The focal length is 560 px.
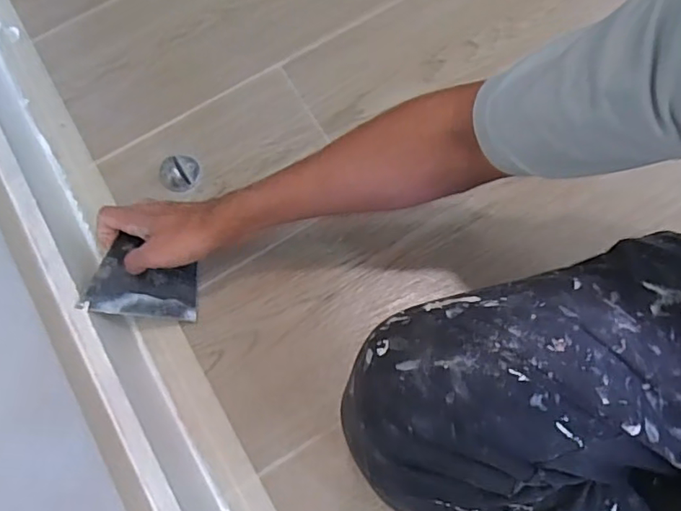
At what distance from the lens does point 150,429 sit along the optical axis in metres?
0.568

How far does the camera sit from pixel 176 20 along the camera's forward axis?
2.246ft

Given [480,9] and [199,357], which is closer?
[199,357]

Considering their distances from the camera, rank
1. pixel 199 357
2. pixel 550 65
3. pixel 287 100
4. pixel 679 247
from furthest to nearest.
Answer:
pixel 287 100
pixel 199 357
pixel 679 247
pixel 550 65

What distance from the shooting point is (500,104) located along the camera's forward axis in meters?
0.360

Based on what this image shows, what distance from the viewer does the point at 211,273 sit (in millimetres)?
615

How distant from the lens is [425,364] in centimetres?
35.1

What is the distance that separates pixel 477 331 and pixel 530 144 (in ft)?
0.407

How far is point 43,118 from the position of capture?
2.228 ft

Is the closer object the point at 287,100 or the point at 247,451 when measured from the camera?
the point at 247,451

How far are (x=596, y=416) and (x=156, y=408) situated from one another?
0.415 metres

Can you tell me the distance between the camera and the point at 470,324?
366 millimetres

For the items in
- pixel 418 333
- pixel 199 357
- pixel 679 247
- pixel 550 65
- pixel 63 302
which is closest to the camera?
pixel 550 65

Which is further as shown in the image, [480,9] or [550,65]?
[480,9]

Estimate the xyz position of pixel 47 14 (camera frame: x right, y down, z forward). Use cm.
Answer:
(-34.7, -28.7, 70.0)

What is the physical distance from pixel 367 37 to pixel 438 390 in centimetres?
47.4

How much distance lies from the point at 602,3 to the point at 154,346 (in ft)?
2.125

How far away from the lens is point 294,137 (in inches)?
25.66

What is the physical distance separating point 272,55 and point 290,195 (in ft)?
0.931

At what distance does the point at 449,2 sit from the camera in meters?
0.682

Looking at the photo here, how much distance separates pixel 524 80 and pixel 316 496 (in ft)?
1.381

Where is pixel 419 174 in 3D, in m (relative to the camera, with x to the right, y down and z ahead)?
(0.061, -0.063, 0.431)

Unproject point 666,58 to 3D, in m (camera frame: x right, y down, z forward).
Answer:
(0.149, -0.091, 0.248)
